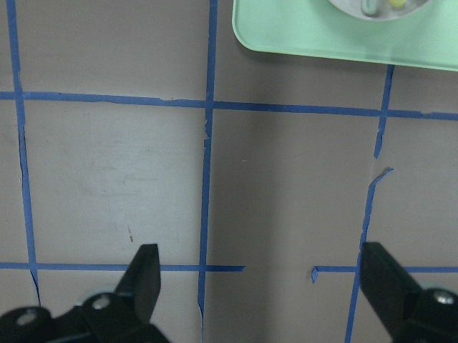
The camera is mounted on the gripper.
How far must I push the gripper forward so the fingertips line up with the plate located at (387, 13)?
30.7 cm.
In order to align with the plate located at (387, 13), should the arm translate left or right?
Right.
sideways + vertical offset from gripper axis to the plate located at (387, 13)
Right: 17.3 cm and up: 17.7 cm.
